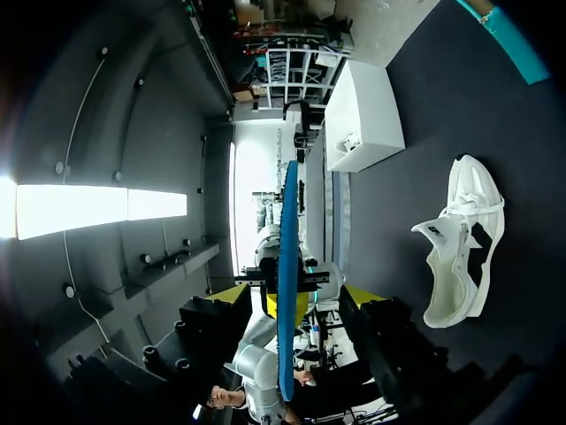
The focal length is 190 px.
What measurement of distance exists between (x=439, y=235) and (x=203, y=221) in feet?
16.706

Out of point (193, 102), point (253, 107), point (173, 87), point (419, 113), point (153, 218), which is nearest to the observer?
point (419, 113)

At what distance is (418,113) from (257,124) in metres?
4.617

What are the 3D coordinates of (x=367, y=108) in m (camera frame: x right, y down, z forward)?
(0.190, -0.292, 0.408)

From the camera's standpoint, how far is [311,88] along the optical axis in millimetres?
3768

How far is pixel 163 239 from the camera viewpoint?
9.147 ft

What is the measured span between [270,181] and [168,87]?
3.220 metres

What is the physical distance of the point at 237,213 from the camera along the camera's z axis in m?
4.588

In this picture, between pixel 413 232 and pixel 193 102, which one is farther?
pixel 193 102

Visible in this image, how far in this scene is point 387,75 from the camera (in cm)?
41.6

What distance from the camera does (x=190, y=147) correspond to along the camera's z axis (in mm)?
3600

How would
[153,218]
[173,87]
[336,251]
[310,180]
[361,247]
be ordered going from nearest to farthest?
[361,247]
[336,251]
[153,218]
[310,180]
[173,87]

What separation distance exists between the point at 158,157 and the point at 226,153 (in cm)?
207.5

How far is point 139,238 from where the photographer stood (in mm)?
2119

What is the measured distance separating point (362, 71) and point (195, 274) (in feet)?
15.209

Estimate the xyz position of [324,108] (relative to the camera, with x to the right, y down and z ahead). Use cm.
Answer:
(53.5, -211.3, 311.9)

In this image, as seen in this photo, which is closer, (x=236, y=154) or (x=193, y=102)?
(x=193, y=102)

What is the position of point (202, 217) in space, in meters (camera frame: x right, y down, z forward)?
(-2.478, -0.016, 4.441)

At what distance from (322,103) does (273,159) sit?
1876 millimetres

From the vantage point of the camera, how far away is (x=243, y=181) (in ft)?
14.566

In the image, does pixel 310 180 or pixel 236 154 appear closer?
pixel 310 180

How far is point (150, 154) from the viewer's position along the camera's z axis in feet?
7.552

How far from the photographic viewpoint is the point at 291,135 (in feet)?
12.769
